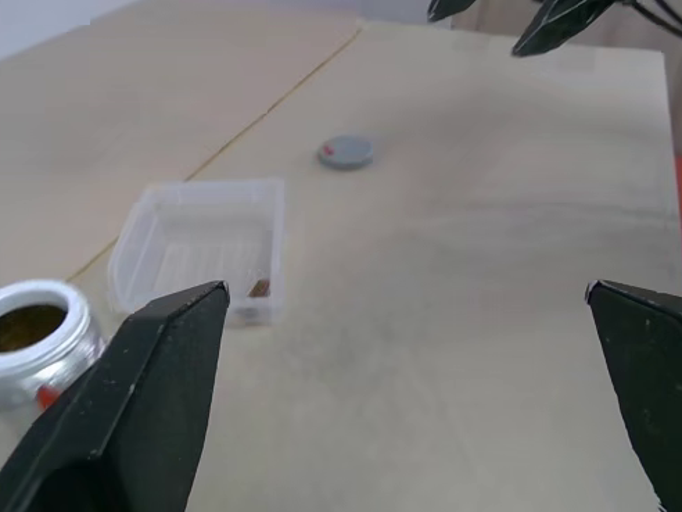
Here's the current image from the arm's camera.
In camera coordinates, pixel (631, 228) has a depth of 38cm.
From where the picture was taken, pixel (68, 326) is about 21cm away.
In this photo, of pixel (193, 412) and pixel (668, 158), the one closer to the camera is pixel (193, 412).
